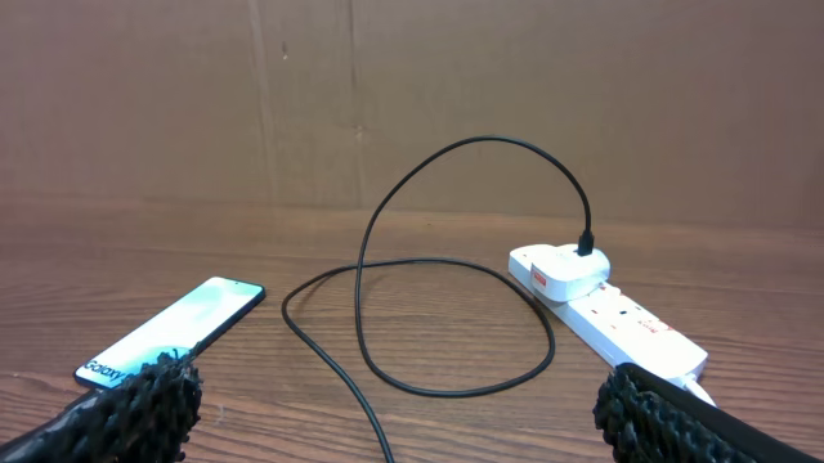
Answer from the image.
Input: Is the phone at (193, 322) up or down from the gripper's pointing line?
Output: Down.
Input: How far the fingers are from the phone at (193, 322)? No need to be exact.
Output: 36 centimetres.
